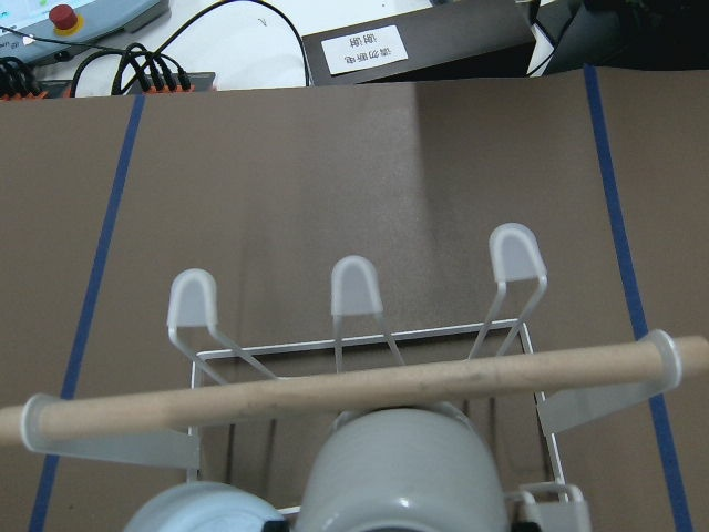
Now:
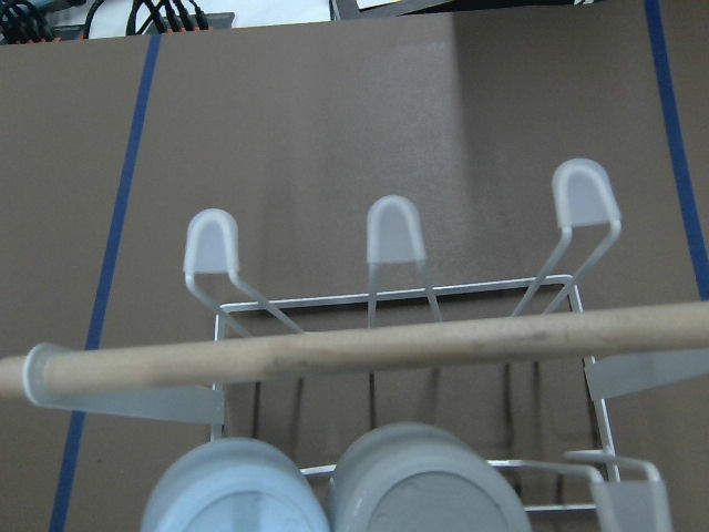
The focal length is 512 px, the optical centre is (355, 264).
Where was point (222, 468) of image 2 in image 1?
[199, 502]
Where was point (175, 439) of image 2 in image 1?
[150, 483]
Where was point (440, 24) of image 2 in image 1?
[403, 92]
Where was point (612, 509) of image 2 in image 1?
[543, 526]
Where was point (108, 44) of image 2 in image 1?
[93, 104]
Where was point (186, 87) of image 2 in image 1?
[167, 145]
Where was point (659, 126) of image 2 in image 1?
[597, 187]
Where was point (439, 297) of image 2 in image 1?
[398, 342]
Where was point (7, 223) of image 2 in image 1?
out of view
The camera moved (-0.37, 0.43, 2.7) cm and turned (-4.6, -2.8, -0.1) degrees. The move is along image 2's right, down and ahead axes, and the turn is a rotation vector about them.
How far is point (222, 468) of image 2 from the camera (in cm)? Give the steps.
In image 1: (199, 502)
Lens distortion: small
With the camera's turn undone = (199, 502) rotated by (4.6, 2.8, 0.1) degrees = (230, 451)
Parallax in y = 451 − 468 = -17 px
Pixels from centre = 451 − 264 = 187 px
Depth = (focal length × move down − pixels from centre × move ahead) ÷ parallax = (512 × 0.43 − 187 × 2.7) ÷ (-17) = (220.16 − 504.9) ÷ (-17) = -284.74 ÷ (-17) = 16.7 cm
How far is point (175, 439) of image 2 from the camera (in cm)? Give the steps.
In image 1: (150, 483)
Lens distortion: small
With the camera's turn undone = (150, 483) rotated by (4.6, 2.8, 0.1) degrees = (184, 432)
Parallax in x = 184 − 175 = 9 px, too small to triangulate
Depth by eye ≈ 32.1 cm
